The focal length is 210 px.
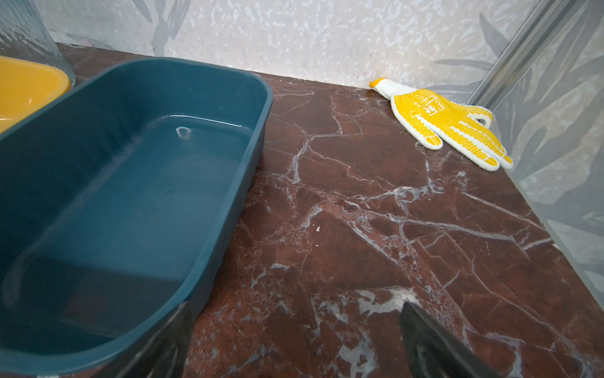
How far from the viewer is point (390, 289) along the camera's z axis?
0.174 m

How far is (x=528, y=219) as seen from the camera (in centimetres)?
23.8

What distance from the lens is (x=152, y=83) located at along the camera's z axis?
22.8cm

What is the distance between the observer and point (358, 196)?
0.756 ft

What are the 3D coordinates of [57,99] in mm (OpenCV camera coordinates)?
(-186, -66, 165)

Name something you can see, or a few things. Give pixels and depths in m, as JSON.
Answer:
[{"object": "yellow dotted glove", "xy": [450, 125], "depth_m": 0.317}]

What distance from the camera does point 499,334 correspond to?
16.3 centimetres

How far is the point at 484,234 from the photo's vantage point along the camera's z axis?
21.9 centimetres

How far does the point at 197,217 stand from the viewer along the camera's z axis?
0.191 m

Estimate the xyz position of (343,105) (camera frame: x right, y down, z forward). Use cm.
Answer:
(7.6, -12.7, 34.4)

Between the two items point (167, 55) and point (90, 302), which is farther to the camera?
point (167, 55)

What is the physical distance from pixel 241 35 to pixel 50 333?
0.423m

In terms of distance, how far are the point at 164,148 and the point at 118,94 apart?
0.193 feet

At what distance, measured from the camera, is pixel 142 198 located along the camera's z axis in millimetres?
197

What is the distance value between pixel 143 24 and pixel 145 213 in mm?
378

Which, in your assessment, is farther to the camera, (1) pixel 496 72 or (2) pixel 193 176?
(1) pixel 496 72

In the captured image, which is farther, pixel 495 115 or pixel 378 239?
pixel 495 115

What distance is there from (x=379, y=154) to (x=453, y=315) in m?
0.176
